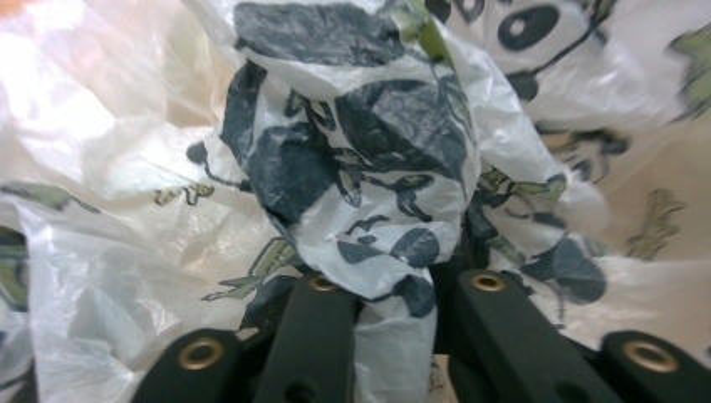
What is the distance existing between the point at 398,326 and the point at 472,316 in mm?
15

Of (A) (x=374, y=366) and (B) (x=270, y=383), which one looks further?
(A) (x=374, y=366)

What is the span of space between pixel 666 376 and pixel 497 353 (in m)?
0.023

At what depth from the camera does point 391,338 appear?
0.244 feet

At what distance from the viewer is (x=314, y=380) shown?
51mm

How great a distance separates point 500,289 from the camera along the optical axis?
7.3cm

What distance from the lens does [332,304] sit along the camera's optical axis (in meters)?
0.069

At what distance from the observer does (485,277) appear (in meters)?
0.077

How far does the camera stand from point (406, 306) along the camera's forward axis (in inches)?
2.96

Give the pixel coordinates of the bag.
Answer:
(361, 151)

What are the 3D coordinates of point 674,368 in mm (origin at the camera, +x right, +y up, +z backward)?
(47, -25, -53)

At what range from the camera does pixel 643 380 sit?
5.2cm

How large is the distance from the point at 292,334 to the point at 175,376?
1.8 cm

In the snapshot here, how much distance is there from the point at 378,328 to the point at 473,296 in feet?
0.066

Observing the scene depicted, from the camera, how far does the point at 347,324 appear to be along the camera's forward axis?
0.063 meters

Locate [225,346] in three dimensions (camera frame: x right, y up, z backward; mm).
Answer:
(-21, -24, -60)
